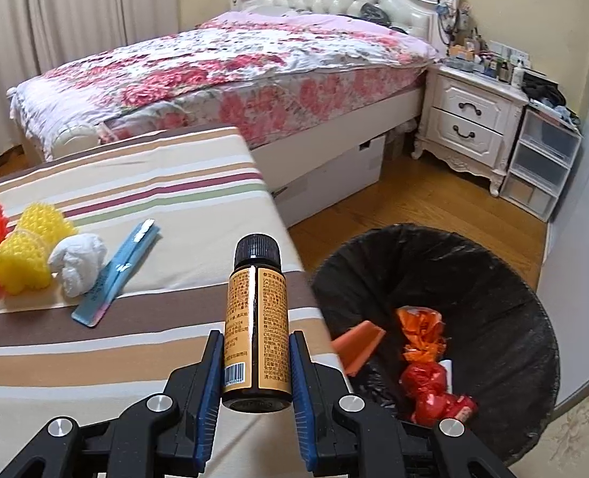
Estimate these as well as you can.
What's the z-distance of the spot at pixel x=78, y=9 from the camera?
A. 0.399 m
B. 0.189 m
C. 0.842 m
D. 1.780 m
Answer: D.
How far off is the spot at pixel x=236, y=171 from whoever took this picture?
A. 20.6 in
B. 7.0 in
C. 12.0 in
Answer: C.
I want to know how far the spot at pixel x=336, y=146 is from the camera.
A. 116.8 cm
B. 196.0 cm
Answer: A.
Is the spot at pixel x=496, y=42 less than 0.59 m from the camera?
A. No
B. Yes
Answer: A.
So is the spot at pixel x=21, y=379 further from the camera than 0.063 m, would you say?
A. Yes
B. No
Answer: A.
